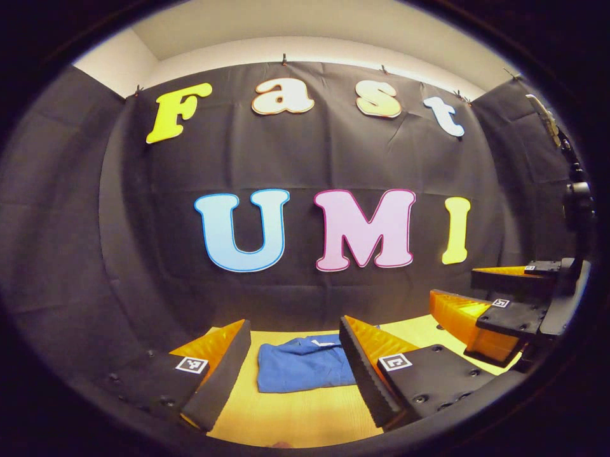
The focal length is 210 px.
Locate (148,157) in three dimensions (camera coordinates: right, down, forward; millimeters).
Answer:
(-583, -313, 554)

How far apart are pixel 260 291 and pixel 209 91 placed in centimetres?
85.7

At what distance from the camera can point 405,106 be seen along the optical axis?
21.90 inches

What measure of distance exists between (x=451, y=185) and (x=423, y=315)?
598mm

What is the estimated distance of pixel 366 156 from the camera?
0.57 meters

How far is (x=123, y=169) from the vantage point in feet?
1.80

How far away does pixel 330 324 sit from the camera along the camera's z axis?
0.68 m

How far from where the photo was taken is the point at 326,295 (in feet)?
2.15

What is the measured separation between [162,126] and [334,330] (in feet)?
3.66

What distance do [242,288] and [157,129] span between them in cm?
76.4

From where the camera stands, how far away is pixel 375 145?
22.46 inches

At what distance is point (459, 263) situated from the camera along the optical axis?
2.080 feet

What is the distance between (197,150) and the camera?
1.837 feet

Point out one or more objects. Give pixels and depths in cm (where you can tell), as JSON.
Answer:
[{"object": "light wooden table", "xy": [291, 419]}, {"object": "blue garment", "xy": [304, 367], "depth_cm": 44.0}]

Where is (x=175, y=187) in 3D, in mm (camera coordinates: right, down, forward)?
(-438, -163, 577)
